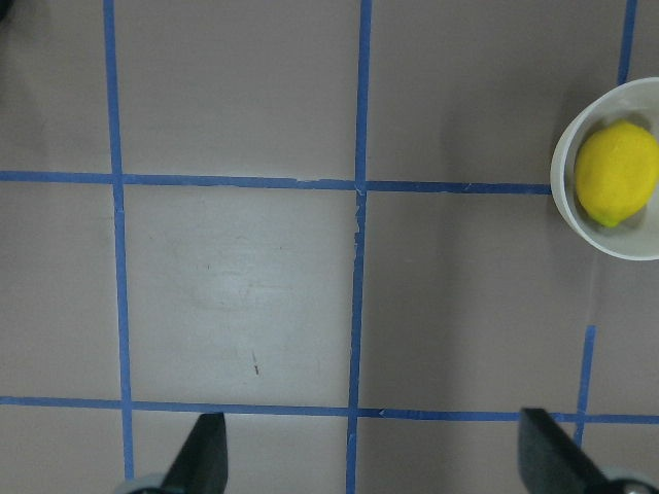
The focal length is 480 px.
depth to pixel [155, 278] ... 0.484 m.
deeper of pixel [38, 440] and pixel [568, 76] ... Pixel [38, 440].
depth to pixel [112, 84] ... 0.454 m.
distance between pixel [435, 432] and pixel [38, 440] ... 0.427 m.
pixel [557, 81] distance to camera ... 0.448 m.
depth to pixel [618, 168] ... 0.403 m.
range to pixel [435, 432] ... 0.507 m.
